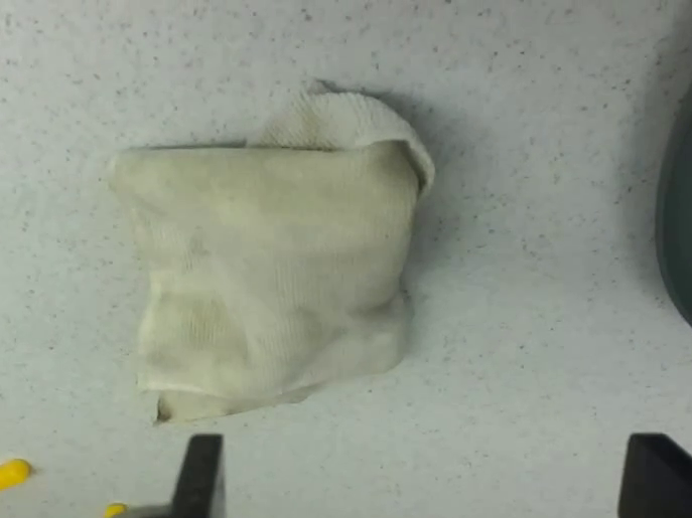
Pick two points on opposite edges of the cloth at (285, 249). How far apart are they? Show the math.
Actual size ≈ 11.7 cm
Opposite edges: (148, 268), (410, 232)
Size in pixels = √((410 - 148)² + (268 - 232)²) = 264 px
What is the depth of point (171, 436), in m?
0.439
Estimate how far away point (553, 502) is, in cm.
48.0
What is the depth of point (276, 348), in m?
0.335
